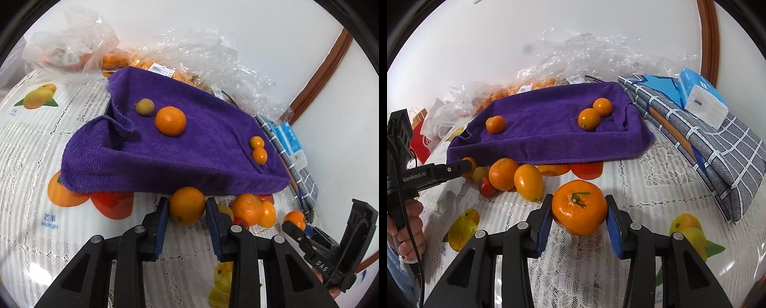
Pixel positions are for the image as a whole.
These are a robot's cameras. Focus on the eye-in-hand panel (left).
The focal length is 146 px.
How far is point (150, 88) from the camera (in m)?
0.223
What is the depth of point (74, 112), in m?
0.134
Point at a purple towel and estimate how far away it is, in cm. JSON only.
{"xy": [165, 154], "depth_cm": 16.3}
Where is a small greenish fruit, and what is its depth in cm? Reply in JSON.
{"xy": [145, 107], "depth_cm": 17.3}
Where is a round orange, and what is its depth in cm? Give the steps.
Position in the image: (187, 200)
Opposite edges: (187, 186), (187, 225)
Size in pixels = 225 - 186 = 39 px
Actual size ≈ 3.2 cm
Depth = focal length · actual size / size in pixels = 146 · 3.2 / 39 = 12.0 cm
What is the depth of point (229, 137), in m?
0.271
